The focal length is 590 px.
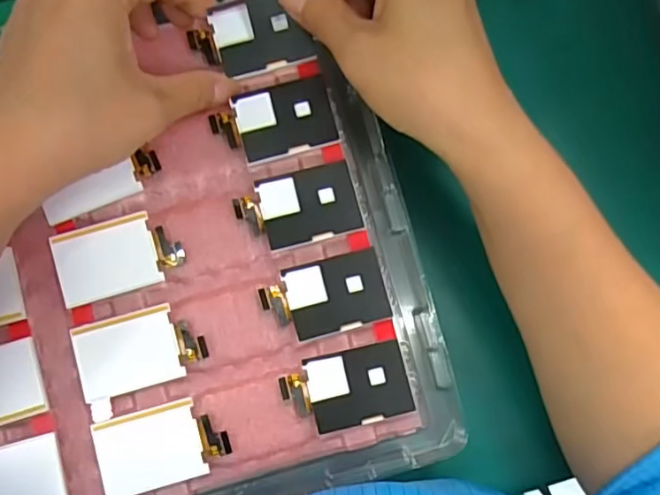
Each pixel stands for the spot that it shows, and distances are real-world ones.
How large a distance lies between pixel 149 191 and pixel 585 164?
9.73 inches

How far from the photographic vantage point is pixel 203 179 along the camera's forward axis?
11.15 inches

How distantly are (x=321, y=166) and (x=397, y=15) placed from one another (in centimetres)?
7.8

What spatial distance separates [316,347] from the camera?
0.276m

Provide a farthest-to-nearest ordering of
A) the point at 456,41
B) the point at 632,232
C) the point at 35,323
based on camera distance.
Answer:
1. the point at 632,232
2. the point at 35,323
3. the point at 456,41

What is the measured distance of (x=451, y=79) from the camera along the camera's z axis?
0.236 m

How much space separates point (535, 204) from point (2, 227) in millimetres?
209

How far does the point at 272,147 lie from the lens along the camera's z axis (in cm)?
28.2

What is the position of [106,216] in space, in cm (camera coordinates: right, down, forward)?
(-10.7, -1.5, 27.8)

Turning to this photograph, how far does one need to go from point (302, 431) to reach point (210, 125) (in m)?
0.151

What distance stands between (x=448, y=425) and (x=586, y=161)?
177 mm

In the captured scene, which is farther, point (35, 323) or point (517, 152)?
point (35, 323)

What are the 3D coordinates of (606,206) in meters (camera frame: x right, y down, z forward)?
(0.161, -0.024, 0.348)

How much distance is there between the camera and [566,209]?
24.2cm

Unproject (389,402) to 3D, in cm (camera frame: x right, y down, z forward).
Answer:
(2.7, 7.1, 26.8)

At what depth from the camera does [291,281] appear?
0.274 m

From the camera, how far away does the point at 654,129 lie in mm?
331

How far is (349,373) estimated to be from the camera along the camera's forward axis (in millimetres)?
269

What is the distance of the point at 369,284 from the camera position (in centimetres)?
27.5

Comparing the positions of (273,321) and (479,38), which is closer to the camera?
(479,38)

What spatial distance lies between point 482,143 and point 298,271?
0.099m

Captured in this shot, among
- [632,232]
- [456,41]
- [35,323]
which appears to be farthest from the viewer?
[632,232]

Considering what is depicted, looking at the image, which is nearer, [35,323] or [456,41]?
[456,41]
